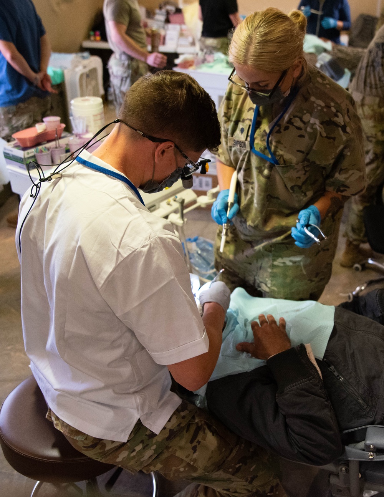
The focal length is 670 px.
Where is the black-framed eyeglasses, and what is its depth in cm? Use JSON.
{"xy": [189, 162], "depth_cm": 137.0}
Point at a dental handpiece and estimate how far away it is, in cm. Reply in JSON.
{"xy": [230, 207], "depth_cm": 176.5}
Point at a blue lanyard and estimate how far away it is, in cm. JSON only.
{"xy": [271, 130], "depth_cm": 162.2}
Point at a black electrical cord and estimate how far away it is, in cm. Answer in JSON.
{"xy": [55, 172], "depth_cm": 131.1}
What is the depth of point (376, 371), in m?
1.48
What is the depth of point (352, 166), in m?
1.62
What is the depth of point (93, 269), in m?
1.22
